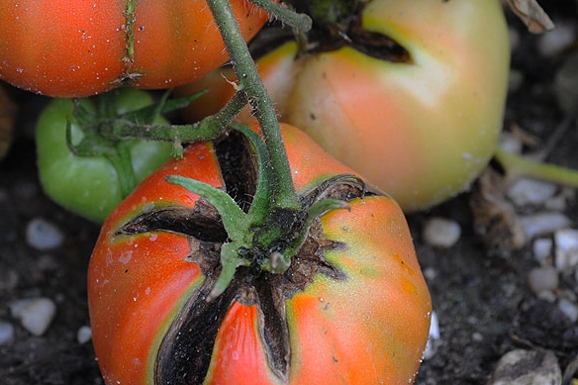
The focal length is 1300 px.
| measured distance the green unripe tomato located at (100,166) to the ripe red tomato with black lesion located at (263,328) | 78 mm |
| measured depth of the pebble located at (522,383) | 323 mm |
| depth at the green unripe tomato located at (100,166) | 331 mm |
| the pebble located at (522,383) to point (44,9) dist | 147 mm |
